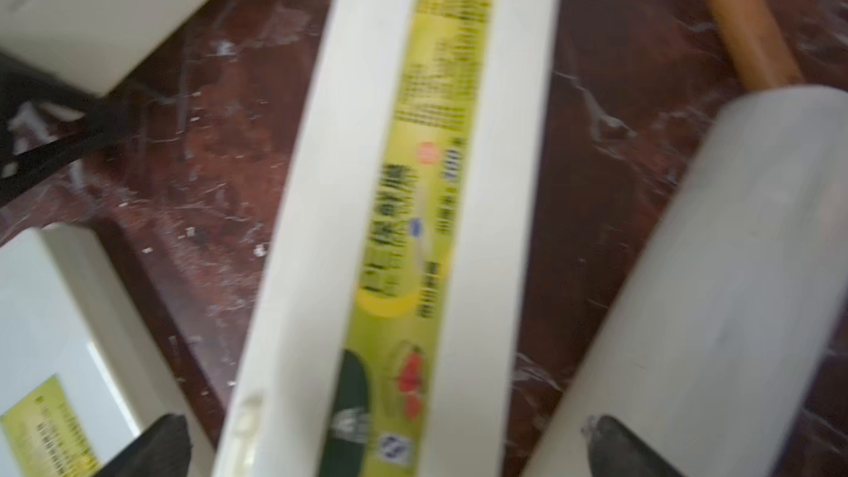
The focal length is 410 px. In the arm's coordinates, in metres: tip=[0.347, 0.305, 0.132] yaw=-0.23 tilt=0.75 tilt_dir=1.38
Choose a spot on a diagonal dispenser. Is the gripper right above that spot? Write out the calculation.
Diagonal dispenser: at (420, 187)
Spot straight below the gripper: (389, 406)
Gap right in the picture: about 0.011 m
Gap up in the picture: about 0.066 m
Picture right, in the arm's axes = (cos(yaw), sin(yaw)) = (cos(-0.23), sin(-0.23)) = (0.974, -0.228)
Picture up, in the arm's axes = (-sin(yaw), cos(yaw)) = (0.228, 0.974)
Move = gap right * picture right + gap up * picture up = 0.011 * (0.974, -0.228) + 0.066 * (0.228, 0.974) = (0.026, 0.062) m
Target = tip + move = (0.347, 0.305) + (0.026, 0.062) = (0.373, 0.367) m
Length of the move = sqrt(0.026^2 + 0.062^2) = 0.067 m
Lined up (within 0.02 m)? 0.067 >= 0.02, so no
